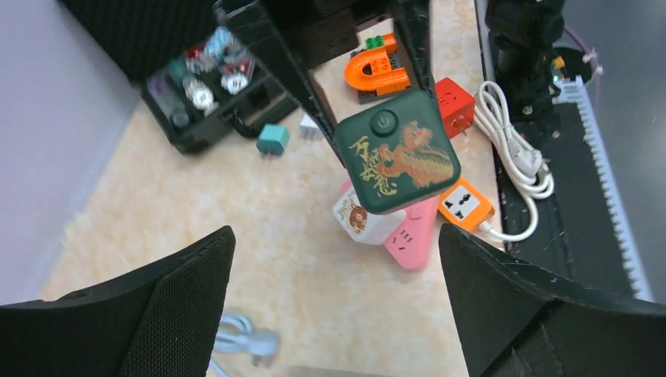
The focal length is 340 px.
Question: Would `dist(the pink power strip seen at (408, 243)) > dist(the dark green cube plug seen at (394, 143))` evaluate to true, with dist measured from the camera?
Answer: yes

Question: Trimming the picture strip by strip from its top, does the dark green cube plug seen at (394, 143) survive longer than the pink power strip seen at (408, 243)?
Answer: no

